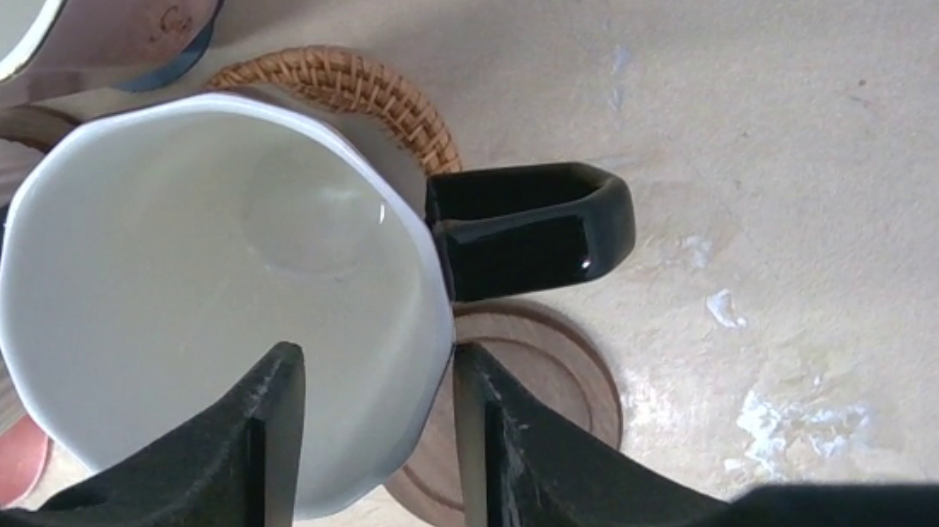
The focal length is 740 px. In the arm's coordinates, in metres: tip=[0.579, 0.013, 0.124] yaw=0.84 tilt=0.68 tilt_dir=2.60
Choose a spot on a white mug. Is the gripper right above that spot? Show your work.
White mug: at (204, 236)
Where the gripper would land: (428, 254)
Offset right in the picture ≈ -0.051 m
Offset up in the picture ≈ 0.016 m
Picture right, in the arm's axes = (cos(yaw), sin(yaw)) = (cos(0.84), sin(0.84)) = (0.667, 0.745)
Picture up, in the arm's axes = (-sin(yaw), cos(yaw)) = (-0.745, 0.667)
Move = offset right * picture right + offset up * picture up = -0.051 * (0.667, 0.745) + 0.016 * (-0.745, 0.667) = (-0.046, -0.027) m
Target = tip + move = (0.579, 0.013) + (-0.046, -0.027) = (0.533, -0.014) m
Length of the move = sqrt((-0.046)^2 + (-0.027)^2) = 0.053 m
Lined up (within 0.02 m)? 0.053 >= 0.02, so no
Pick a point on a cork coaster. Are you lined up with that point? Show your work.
Cork coaster: at (530, 338)
Where the gripper would land: (428, 254)
Offset right in the picture ≈ 0.033 m
Offset up in the picture ≈ -0.027 m
Picture right, in the arm's axes = (cos(yaw), sin(yaw)) = (cos(0.84), sin(0.84)) = (0.667, 0.745)
Picture up, in the arm's axes = (-sin(yaw), cos(yaw)) = (-0.745, 0.667)
Move = offset right * picture right + offset up * picture up = 0.033 * (0.667, 0.745) + (-0.027) * (-0.745, 0.667) = (0.042, 0.007) m
Target = tip + move = (0.579, 0.013) + (0.042, 0.007) = (0.621, 0.020) m
Length of the move = sqrt(0.042^2 + 0.007^2) = 0.043 m
Lined up (within 0.02 m)? 0.043 >= 0.02, so no
